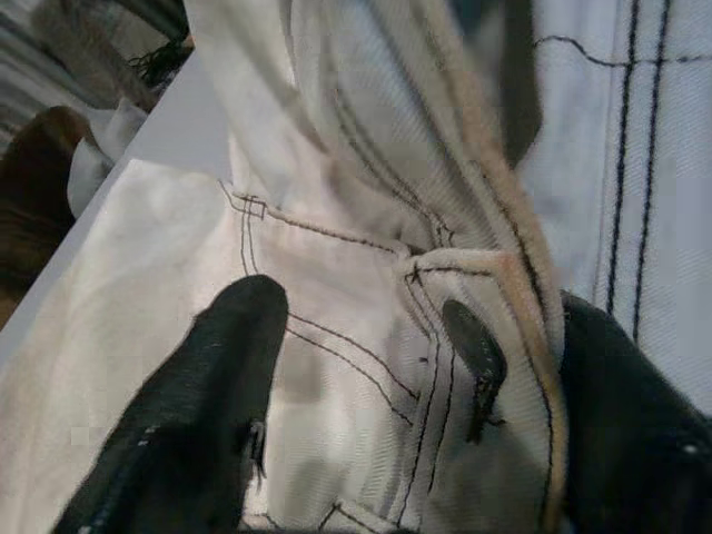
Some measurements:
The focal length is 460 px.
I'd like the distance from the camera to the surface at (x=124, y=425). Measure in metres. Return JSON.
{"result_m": 0.059}
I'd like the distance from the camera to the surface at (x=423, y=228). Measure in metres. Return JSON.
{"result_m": 0.101}
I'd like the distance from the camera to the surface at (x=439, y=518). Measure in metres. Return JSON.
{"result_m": 0.086}
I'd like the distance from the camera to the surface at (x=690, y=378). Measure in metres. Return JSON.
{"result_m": 0.079}
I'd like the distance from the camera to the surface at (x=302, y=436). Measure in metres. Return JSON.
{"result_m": 0.122}
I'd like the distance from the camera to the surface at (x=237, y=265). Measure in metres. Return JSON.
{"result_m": 0.180}
